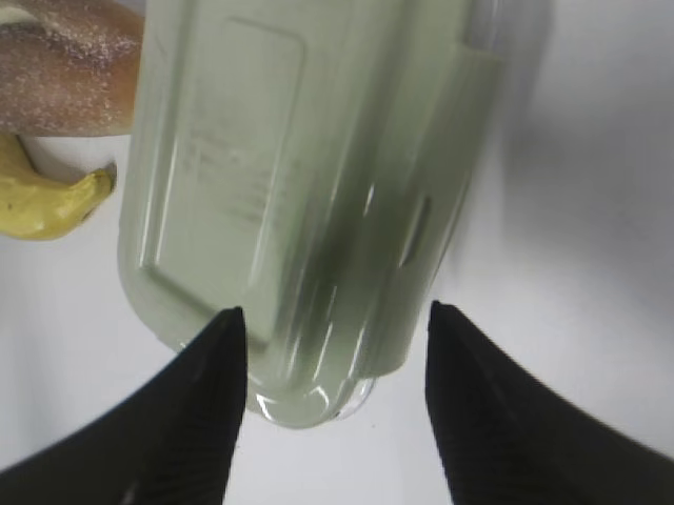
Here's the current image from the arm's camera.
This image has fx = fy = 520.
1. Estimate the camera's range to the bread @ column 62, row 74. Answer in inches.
8.1 inches from the camera.
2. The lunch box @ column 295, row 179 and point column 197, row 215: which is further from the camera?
Looks like point column 197, row 215.
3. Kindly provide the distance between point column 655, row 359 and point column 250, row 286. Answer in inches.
That's roughly 4.7 inches.
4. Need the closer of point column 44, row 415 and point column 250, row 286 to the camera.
Point column 250, row 286 is the nearer one.
